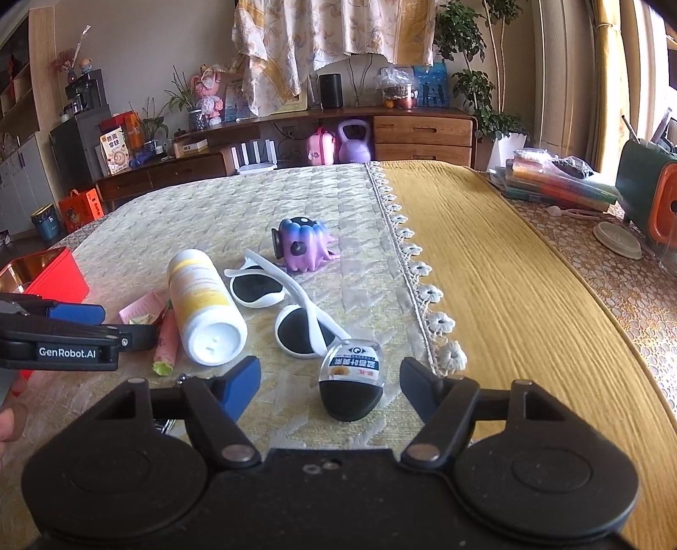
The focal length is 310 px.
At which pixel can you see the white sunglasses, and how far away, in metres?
[288,313], 0.227 metres

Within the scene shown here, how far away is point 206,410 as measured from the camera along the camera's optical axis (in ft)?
0.232

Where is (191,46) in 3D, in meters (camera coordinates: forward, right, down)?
(1.420, -0.903, -1.553)

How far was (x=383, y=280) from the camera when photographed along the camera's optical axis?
10.43 inches

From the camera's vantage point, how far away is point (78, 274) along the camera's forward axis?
28.1 centimetres

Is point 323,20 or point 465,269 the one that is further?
point 323,20

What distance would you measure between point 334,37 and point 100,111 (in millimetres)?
1810

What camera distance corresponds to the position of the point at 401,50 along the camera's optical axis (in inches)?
50.77

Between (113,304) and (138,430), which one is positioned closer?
(138,430)

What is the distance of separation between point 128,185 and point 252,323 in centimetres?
213.8

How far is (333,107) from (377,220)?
153.9 centimetres

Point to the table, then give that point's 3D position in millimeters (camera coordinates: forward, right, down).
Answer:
(339,203), at (405, 9, -112)

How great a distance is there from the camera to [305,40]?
1303 mm

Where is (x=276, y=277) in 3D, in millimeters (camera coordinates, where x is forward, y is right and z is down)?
(230, -41, -8)

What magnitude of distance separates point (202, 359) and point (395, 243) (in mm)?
213

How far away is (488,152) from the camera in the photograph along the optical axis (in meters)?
1.357

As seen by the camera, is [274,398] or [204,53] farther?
[204,53]

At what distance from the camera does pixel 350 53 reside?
4.352 feet

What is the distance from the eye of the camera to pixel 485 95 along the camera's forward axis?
1282 millimetres
